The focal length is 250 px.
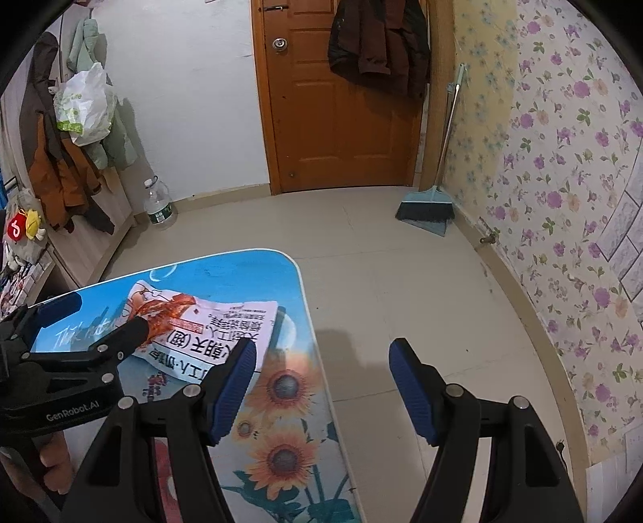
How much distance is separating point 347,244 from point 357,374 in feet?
1.96

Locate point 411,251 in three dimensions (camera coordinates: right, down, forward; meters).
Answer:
(0.399, -0.107, 1.055)

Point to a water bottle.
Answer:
[159,203]

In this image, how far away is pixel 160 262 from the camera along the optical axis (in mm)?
1085

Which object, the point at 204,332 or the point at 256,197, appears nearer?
the point at 204,332

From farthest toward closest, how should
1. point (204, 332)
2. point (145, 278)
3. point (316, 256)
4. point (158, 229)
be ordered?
point (158, 229)
point (316, 256)
point (145, 278)
point (204, 332)

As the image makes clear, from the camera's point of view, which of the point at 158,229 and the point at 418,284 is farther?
the point at 158,229

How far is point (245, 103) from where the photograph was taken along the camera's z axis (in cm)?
102.1

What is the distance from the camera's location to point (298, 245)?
111.3cm

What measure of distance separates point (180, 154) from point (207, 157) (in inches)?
7.02

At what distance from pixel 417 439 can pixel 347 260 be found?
73.6 centimetres

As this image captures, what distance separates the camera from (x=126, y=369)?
14.2 cm

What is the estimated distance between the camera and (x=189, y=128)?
3.420 feet

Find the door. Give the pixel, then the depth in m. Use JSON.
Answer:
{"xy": [342, 97], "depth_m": 1.056}

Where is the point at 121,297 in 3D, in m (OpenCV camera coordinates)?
(-0.215, 0.024, 0.198)

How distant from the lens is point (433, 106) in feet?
3.30

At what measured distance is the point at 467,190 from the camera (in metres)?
1.06

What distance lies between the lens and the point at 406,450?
1.717ft

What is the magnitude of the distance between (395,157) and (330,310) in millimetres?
1066
